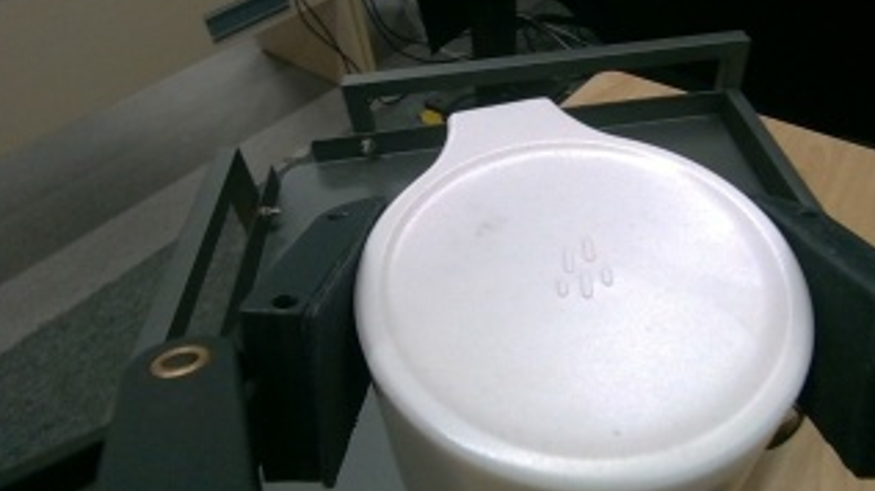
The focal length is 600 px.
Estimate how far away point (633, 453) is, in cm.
6.5
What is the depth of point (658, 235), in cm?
8.5
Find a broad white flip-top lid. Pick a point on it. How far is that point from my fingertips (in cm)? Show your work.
Where the fingertips would meet: pixel (555, 242), depth ≈ 11.4 cm
Broad white flip-top lid: pixel (586, 307), depth ≈ 7.8 cm
Ahead = object depth - fingertip depth = 7.8 - 11.4 = -3.6 cm
Right of the fingertips ≈ 0.1 cm
Down from the fingertips ≈ 0.6 cm
Straight-line distance = √(ahead² + right² + down²) = √((-3.6)² + 0.1² + 0.6²) = 3.7 cm
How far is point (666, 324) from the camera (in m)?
0.076
